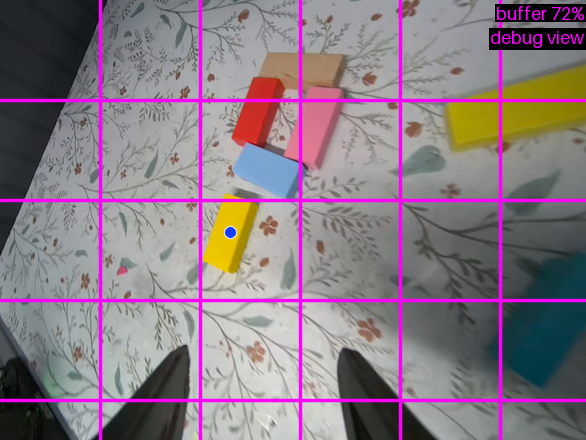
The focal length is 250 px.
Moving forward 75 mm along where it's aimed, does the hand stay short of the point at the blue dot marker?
Yes.
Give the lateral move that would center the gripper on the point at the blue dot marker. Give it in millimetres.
33 left
